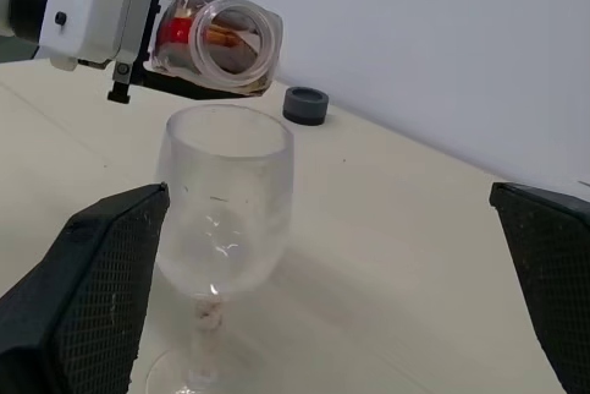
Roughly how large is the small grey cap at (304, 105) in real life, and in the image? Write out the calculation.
Actual size ~ 5.6 cm
Edge pixels: (285, 102), (326, 109)
Apparent size = sqrt((326 - 285)**2 + (109 - 102)**2) = 42 px
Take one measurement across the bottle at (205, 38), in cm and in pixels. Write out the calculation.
Actual size ~ 5.5 cm
Edge pixels: (159, 26), (277, 57)
Apparent size = sqrt((277 - 159)**2 + (57 - 26)**2) = 122 px
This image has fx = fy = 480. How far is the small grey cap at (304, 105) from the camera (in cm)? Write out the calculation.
Depth = focal length * actual size / apparent size = 480 * 5.6 / 42 = 64.0 cm
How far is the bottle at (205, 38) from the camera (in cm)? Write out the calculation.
Depth = focal length * actual size / apparent size = 480 * 5.5 / 122 = 21.6 cm
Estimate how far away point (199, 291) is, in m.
0.232
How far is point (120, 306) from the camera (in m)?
0.075
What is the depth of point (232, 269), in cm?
22.5
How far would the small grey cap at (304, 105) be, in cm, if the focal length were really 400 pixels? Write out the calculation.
Depth = focal length * actual size / apparent size = 400 * 5.6 / 42 = 53.3 cm
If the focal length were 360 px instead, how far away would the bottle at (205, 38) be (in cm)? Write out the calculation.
Depth = focal length * actual size / apparent size = 360 * 5.5 / 122 = 16.2 cm
